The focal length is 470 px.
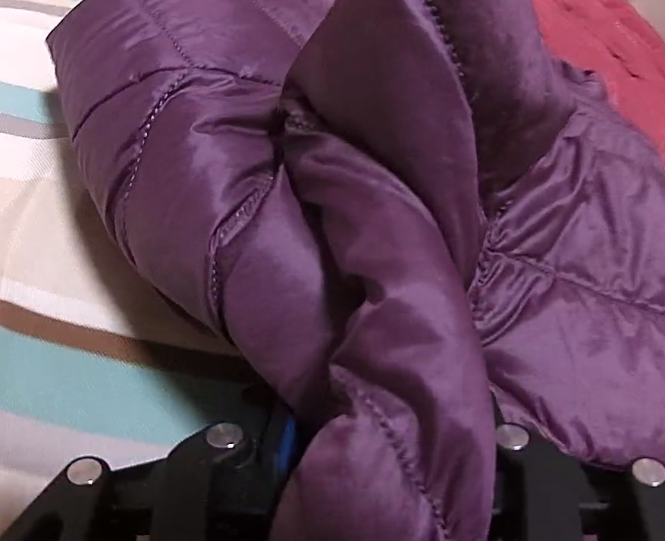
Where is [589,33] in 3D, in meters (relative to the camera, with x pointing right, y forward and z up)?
(0.425, 0.619, 0.391)

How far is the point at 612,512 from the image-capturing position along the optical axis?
2.49 inches

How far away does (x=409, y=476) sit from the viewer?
2.82 inches

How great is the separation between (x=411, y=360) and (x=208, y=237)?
0.050 metres

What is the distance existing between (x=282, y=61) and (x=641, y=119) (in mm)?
745

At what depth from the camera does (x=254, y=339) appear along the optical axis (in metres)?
0.098

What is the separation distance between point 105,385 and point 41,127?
0.330 feet

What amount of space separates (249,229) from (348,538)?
65 millimetres

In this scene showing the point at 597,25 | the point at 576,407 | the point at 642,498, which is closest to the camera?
the point at 642,498

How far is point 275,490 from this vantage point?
0.074m

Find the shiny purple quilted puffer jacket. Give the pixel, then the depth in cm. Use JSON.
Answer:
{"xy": [332, 213], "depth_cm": 9.7}

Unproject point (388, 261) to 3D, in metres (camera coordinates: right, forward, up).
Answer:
(0.011, 0.088, 0.002)

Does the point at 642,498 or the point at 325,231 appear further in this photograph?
the point at 325,231

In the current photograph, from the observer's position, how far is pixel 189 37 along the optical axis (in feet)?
0.416

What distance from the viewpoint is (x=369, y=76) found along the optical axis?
0.092 metres

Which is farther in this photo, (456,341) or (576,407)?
(576,407)

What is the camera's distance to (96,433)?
0.115 meters

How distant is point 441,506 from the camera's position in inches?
2.74
